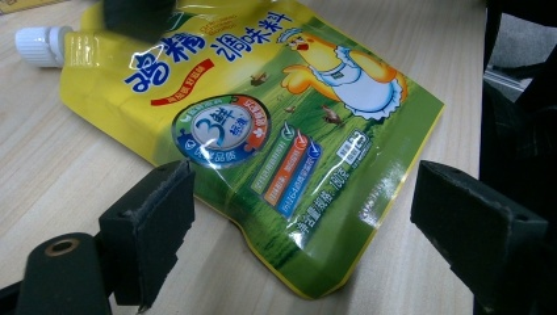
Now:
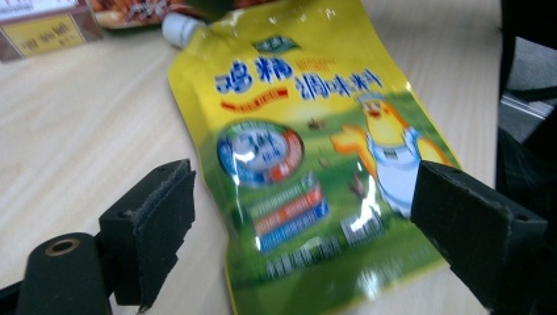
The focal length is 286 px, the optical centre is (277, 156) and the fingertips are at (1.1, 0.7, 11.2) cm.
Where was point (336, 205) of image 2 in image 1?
[324, 139]
